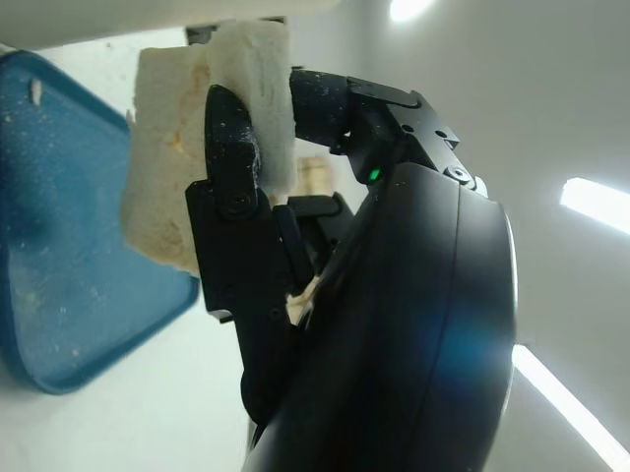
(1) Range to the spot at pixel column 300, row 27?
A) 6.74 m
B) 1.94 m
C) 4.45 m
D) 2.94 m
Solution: C
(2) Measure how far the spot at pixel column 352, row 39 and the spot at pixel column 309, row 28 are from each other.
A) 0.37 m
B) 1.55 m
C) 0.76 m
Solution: C
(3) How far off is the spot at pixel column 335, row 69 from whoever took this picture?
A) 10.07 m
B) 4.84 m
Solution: B
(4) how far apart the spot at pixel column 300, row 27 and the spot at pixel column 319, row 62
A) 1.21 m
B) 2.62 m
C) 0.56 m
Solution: C
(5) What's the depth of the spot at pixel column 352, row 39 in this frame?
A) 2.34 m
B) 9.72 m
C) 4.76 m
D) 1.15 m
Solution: C
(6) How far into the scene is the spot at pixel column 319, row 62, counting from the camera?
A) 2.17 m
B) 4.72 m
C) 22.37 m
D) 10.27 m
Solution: B
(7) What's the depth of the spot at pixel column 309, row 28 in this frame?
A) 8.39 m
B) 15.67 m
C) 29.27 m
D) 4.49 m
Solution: D
